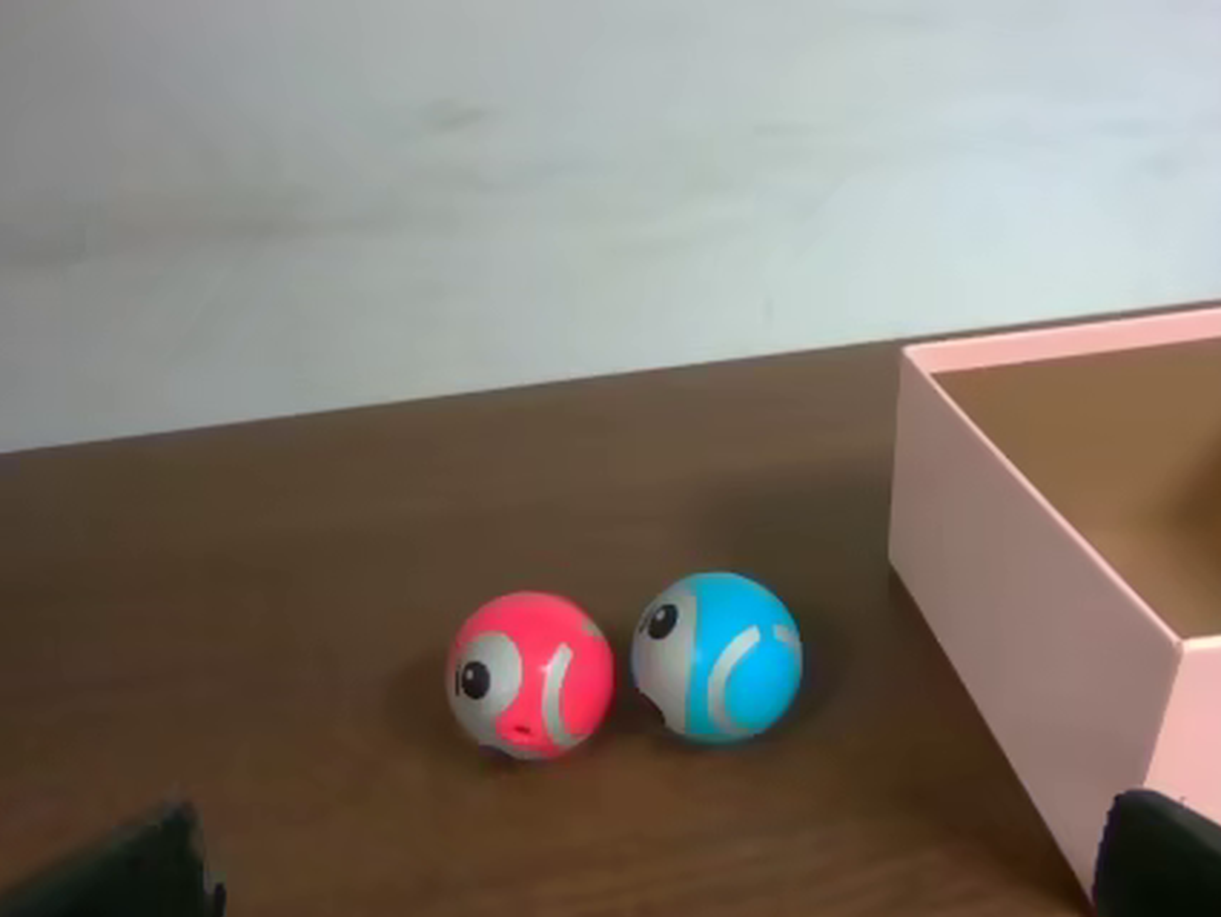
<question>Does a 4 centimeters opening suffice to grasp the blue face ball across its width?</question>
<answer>No.</answer>
